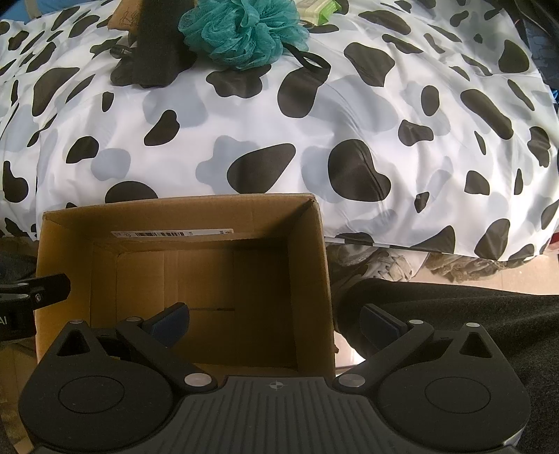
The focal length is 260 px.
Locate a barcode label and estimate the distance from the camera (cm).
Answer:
[167,233], 23.7 cm

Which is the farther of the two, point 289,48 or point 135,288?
point 135,288

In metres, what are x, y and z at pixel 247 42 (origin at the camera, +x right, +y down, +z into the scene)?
(-0.027, -0.184, 0.188)

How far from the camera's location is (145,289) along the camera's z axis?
0.318m

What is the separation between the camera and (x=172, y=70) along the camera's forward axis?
215mm

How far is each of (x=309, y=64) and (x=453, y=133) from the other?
0.621 feet

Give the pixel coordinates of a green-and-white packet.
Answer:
[318, 11]

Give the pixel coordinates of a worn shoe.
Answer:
(384,265)

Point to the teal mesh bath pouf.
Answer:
(244, 31)

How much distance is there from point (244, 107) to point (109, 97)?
0.520ft

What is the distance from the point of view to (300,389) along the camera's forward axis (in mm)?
54

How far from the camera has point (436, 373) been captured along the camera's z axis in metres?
0.053

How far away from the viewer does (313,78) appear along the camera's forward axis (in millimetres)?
237

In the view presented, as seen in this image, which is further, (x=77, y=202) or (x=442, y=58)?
(x=442, y=58)

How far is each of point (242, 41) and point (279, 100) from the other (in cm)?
7.2

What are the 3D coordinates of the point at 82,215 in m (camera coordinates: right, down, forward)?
(-0.177, -0.024, 0.191)

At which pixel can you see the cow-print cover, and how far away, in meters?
(314,139), 0.236 meters

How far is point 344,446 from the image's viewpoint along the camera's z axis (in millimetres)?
36

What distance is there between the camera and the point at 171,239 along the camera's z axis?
0.853ft

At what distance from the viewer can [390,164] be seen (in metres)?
0.235

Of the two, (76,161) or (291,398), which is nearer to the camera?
(291,398)

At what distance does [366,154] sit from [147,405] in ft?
0.822

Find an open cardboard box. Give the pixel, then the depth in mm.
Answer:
(63,265), 203 mm
